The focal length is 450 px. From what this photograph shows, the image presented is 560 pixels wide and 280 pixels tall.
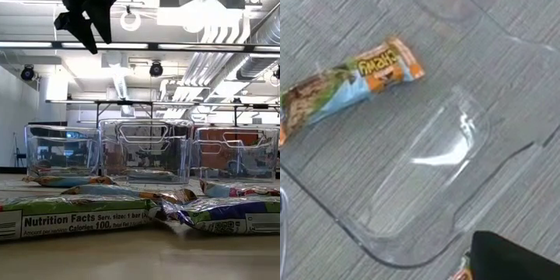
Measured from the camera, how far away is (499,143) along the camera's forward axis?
0.388 meters

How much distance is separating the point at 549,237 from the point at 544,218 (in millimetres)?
16

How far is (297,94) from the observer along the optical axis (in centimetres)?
34.7

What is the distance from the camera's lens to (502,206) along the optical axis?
377 millimetres

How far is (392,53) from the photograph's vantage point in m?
0.366

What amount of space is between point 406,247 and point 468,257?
1.97 inches

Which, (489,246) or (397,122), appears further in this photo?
(397,122)

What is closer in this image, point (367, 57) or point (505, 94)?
point (367, 57)

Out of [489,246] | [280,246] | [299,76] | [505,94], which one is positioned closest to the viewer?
[489,246]

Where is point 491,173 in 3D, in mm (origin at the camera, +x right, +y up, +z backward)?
(56, -28, -381)

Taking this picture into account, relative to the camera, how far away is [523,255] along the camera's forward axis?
95 mm

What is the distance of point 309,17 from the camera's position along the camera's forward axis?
379 millimetres

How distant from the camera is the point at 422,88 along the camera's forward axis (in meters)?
0.385

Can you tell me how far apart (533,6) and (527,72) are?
6.1 cm

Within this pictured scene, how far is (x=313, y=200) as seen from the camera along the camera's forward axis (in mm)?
347

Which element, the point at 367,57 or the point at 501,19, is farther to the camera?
the point at 501,19

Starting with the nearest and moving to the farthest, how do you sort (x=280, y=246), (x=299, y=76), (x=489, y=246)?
1. (x=489, y=246)
2. (x=280, y=246)
3. (x=299, y=76)

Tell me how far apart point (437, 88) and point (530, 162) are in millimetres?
97

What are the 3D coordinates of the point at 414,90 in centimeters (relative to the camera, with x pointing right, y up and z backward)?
(-0.7, 4.1, -38.3)

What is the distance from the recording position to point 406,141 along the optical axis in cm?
37.2

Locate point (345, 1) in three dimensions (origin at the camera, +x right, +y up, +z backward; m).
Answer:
(-0.065, 0.118, -0.389)

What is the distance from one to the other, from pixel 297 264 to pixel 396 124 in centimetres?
13.9

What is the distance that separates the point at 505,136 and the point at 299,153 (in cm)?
17.0
